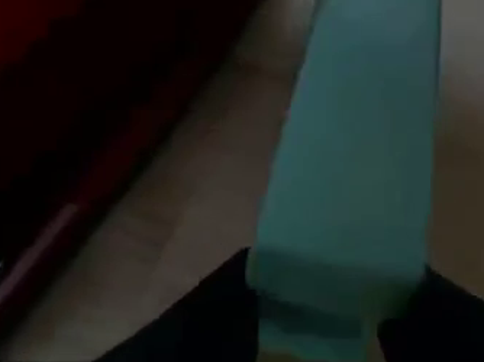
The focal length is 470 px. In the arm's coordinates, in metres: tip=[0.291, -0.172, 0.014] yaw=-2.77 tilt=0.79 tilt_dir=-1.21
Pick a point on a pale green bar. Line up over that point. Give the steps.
Pale green bar: at (355, 173)
Spot straight below the gripper: (314, 267)
Gap right in the picture ≈ 0.004 m
Gap up in the picture ≈ 0.008 m
Picture right, in the arm's axes = (cos(yaw), sin(yaw)) = (cos(-2.77), sin(-2.77)) = (-0.932, -0.363)
Picture up, in the arm's axes = (-sin(yaw), cos(yaw)) = (0.363, -0.932)
Move = gap right * picture right + gap up * picture up = 0.004 * (-0.932, -0.363) + 0.008 * (0.363, -0.932) = (-0.001, -0.009) m
New position = tip + move = (0.291, -0.172) + (-0.001, -0.009) = (0.290, -0.181) m
Distance to move = sqrt((-0.001)^2 + (-0.009)^2) = 0.009 m
Lined up already (within 0.02 m)? 0.009 < 0.02, so yes
